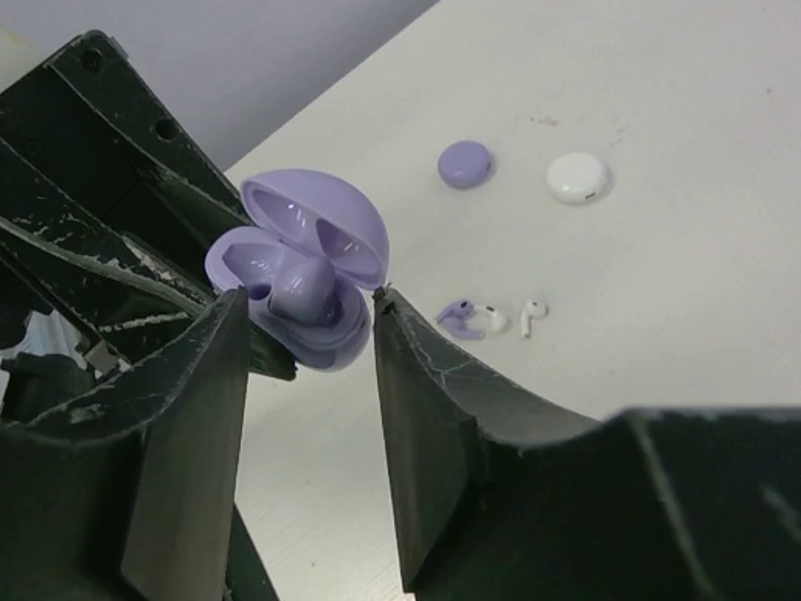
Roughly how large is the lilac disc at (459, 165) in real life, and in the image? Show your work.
Real size ≈ 4.9 cm
Edges: (438, 165), (491, 165)
Apparent size = 491 - 438 = 53 px
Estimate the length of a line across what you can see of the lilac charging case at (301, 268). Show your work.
Real size ≈ 4.2 cm
Edges: (269, 333), (344, 181)
Apparent size = sqrt((344 - 269)^2 + (333 - 181)^2) = 169 px
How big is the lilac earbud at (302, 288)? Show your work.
Real size ≈ 1.6 cm
Edges: (296, 322), (309, 256)
Apparent size = sqrt((309 - 296)^2 + (322 - 256)^2) = 67 px
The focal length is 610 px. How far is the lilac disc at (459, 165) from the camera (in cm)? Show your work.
Distance from the camera = focal length * real size / apparent size = 610 * 4.9 / 53 = 56.4 cm
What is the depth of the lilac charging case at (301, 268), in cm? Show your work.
Distance from the camera = focal length * real size / apparent size = 610 * 4.2 / 169 = 15.2 cm
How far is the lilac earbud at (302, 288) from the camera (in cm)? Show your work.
Distance from the camera = focal length * real size / apparent size = 610 * 1.6 / 67 = 14.6 cm
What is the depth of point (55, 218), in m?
0.177
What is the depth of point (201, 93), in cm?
73.6
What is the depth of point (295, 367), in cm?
16.4
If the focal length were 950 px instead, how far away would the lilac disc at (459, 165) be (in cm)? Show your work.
Distance from the camera = focal length * real size / apparent size = 950 * 4.9 / 53 = 87.8 cm
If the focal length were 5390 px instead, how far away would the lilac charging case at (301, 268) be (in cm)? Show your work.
Distance from the camera = focal length * real size / apparent size = 5390 * 4.2 / 169 = 134.0 cm
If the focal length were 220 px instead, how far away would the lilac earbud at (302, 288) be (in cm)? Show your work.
Distance from the camera = focal length * real size / apparent size = 220 * 1.6 / 67 = 5.3 cm
